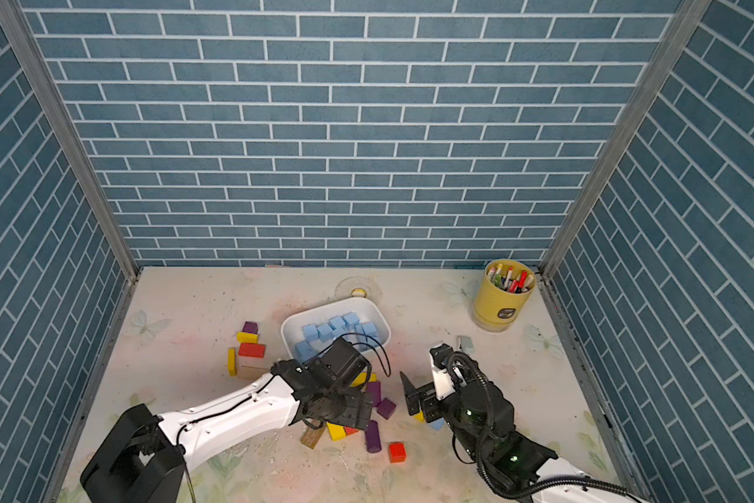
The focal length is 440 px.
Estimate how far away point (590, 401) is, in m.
1.00
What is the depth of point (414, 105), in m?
0.91
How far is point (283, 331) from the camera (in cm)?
102.3
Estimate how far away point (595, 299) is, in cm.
106.7
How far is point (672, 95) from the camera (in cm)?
83.4
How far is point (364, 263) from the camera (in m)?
1.25
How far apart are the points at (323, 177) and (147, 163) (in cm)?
40.9
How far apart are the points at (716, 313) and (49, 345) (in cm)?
123.9
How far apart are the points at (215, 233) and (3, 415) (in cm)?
63.0
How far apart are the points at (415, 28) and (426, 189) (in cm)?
35.9
